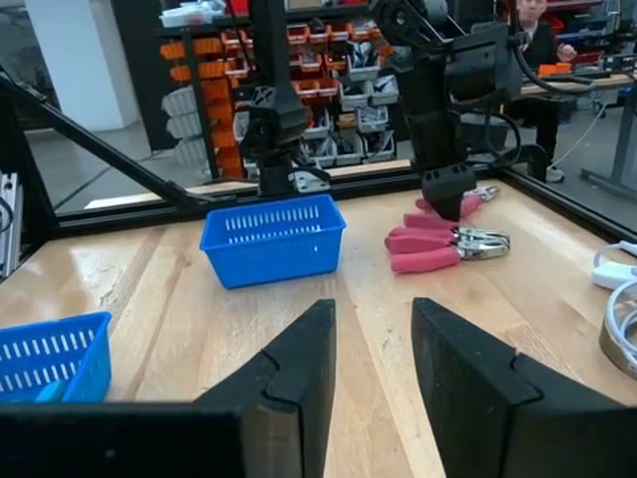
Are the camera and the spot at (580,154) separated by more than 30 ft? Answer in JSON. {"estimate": false}
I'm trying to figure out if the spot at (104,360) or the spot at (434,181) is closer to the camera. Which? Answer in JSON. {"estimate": "spot at (104,360)"}
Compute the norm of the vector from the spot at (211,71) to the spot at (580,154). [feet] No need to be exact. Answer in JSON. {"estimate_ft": 9}
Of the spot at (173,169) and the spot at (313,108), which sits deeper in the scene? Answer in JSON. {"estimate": "spot at (173,169)"}
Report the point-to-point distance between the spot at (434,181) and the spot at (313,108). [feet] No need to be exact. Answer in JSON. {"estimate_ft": 6}
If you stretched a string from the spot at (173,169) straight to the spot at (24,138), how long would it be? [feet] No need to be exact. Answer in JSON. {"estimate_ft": 9}
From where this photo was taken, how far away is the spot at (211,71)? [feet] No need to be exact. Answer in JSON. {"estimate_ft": 8}
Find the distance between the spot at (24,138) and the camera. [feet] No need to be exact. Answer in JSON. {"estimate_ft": 2}
